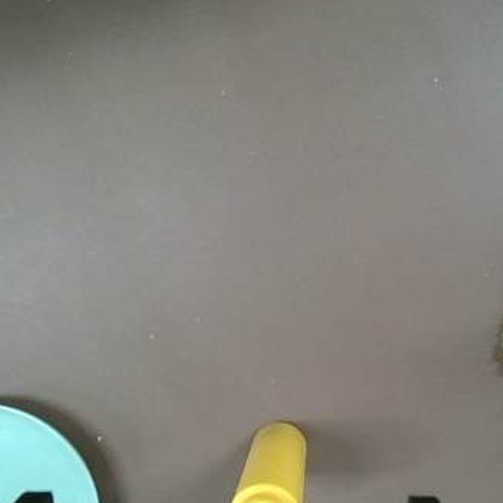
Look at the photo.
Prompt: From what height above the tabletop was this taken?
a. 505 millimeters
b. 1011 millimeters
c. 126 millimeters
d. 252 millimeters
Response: a

